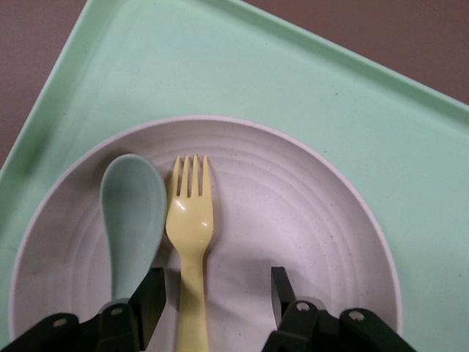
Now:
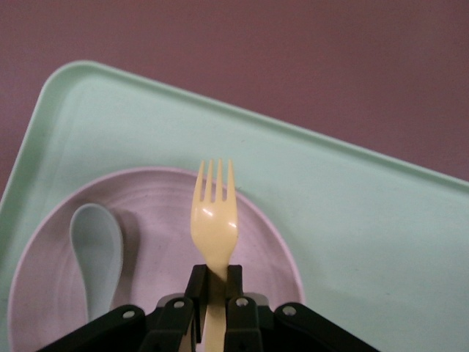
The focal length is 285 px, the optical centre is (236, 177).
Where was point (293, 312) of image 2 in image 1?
on the gripper
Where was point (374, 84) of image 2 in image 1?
out of view
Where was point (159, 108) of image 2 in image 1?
[230, 45]
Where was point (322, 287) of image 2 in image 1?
[407, 291]
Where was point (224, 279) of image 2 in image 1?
on the gripper
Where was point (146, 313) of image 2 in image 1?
on the gripper
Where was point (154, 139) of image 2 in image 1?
[219, 83]
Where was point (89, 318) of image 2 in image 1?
[118, 290]
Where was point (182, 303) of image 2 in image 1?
on the gripper
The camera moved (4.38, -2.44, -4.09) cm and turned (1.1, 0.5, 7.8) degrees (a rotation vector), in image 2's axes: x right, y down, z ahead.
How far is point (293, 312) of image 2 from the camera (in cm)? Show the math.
Match in image 1: it moves with the camera, so can't triangulate
Estimated depth ≈ 10.8 cm
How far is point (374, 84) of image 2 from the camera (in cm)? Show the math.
Match in image 1: out of view, so can't triangulate
Estimated depth ≈ 21.3 cm
